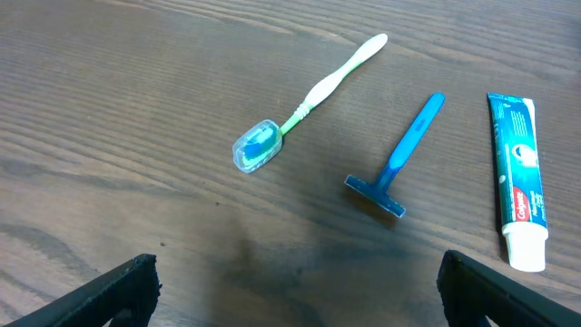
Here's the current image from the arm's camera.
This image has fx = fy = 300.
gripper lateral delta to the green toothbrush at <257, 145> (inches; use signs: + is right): -0.9
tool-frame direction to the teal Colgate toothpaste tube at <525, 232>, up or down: down
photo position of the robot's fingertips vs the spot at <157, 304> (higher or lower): higher
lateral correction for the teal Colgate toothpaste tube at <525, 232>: right
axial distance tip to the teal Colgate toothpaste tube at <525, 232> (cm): 6.5
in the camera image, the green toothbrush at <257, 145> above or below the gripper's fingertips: above
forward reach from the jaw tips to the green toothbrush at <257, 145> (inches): 4.4
